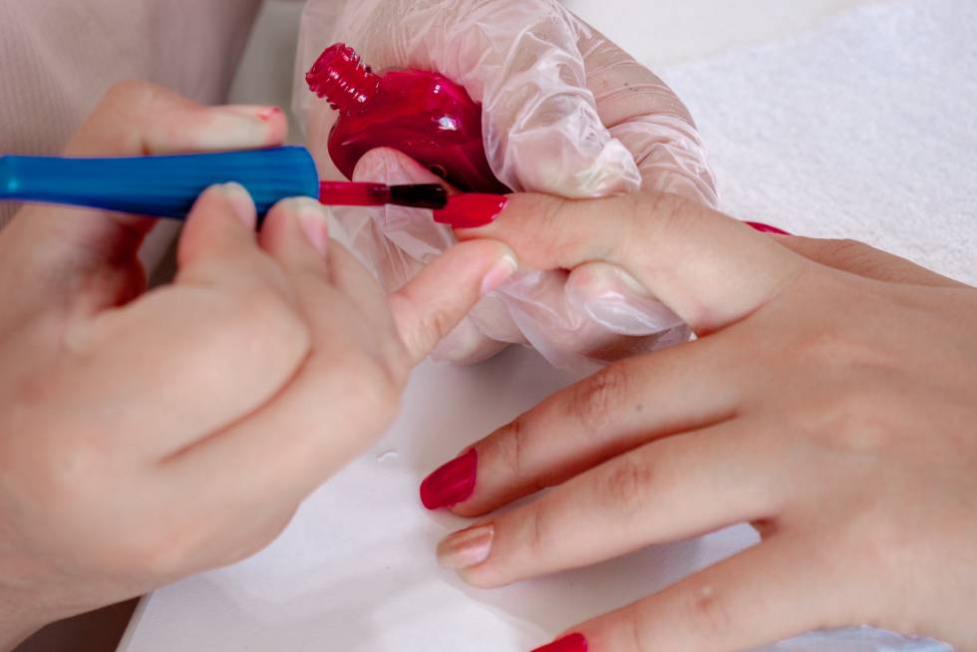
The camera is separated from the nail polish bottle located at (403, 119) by 28.1 centimetres.
